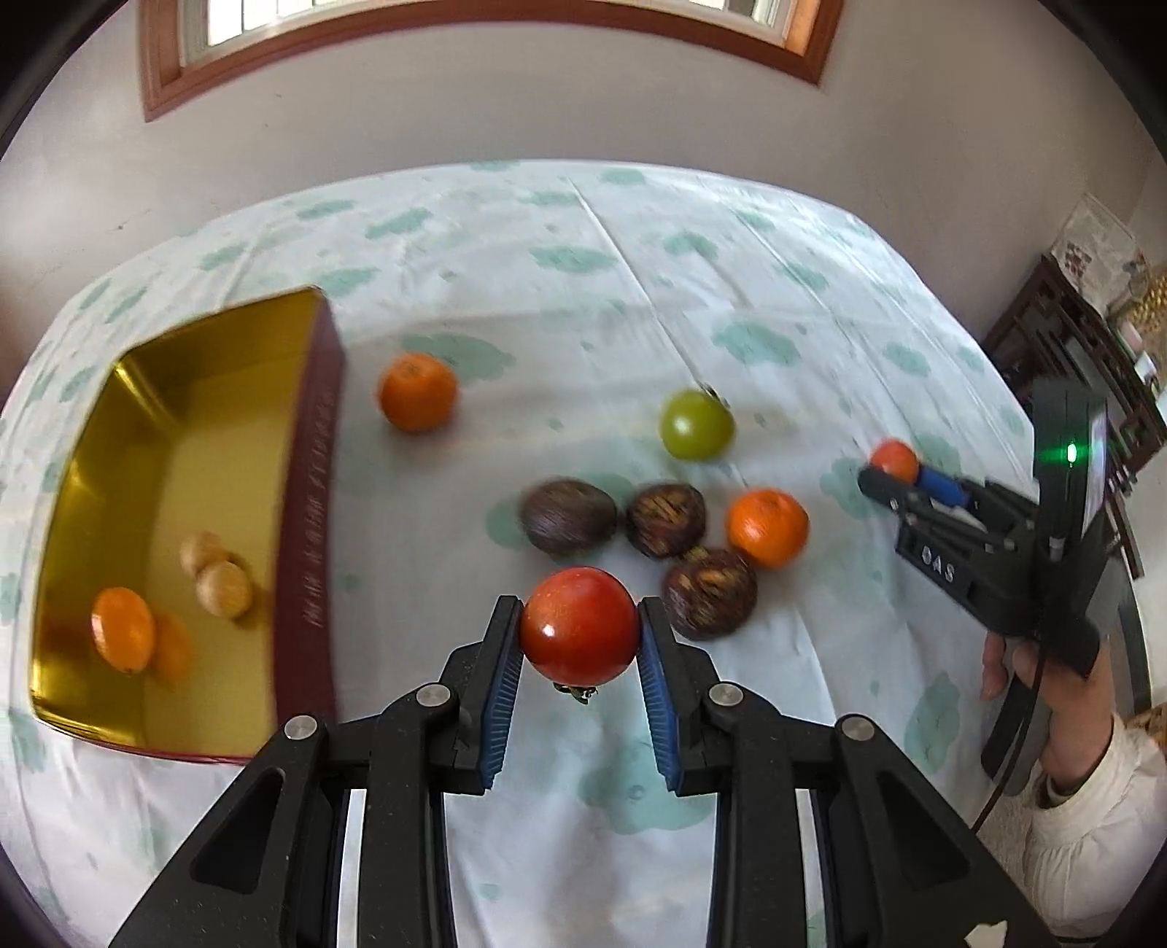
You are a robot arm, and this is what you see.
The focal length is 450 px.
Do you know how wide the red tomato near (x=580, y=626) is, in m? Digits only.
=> 0.030
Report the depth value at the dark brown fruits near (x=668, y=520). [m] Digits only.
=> 0.183
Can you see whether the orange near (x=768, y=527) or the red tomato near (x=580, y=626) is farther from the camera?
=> orange
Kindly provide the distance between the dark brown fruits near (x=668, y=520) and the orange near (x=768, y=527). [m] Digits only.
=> 0.044
